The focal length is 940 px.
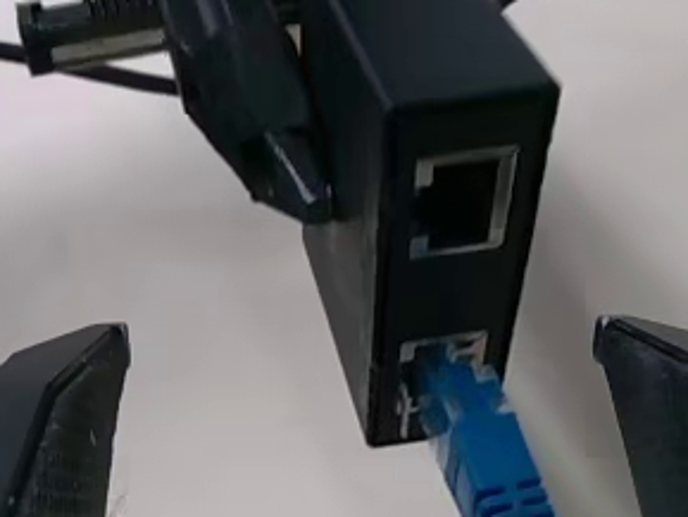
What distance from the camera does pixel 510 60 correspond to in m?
0.106

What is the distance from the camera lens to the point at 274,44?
0.437 feet

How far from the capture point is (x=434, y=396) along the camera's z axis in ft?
0.405

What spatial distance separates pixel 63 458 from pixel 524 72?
0.063m

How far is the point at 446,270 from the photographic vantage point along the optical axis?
0.116 metres

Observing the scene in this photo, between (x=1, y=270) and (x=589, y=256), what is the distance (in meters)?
0.204

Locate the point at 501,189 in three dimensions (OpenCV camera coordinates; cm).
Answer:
(1.8, -0.8, 10.9)

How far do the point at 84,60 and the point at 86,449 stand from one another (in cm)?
11.1

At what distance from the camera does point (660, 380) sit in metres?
0.093

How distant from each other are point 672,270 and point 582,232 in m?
0.028

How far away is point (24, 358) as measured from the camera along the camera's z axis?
8.5 centimetres

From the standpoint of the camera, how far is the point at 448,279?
117 millimetres

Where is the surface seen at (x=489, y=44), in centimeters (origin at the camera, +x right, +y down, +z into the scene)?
(1.6, -2.4, 10.9)

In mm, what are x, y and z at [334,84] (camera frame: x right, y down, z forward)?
(-1, -22, 119)

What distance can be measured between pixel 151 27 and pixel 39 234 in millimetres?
184

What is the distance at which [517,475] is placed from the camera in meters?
0.112

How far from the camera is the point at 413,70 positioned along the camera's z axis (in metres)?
0.105
